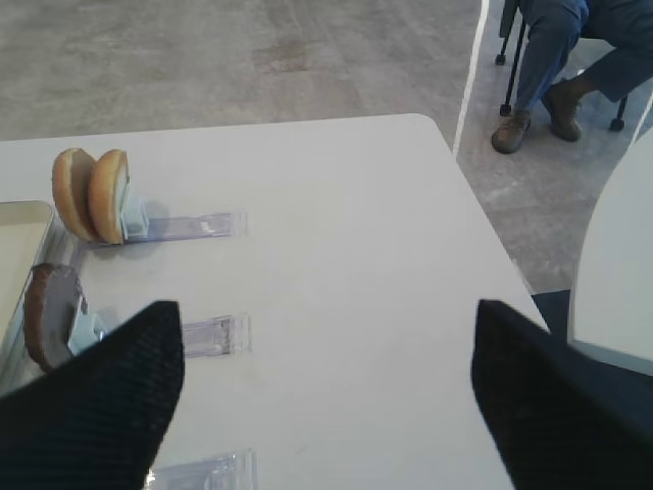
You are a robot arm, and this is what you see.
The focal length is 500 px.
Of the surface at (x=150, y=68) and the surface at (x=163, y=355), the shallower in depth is the surface at (x=163, y=355).
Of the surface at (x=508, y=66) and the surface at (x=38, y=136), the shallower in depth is the surface at (x=38, y=136).
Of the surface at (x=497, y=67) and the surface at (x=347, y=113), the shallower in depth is the surface at (x=347, y=113).
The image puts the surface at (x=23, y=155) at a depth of 2.1 feet.
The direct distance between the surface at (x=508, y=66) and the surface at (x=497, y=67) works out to 0.2 feet.
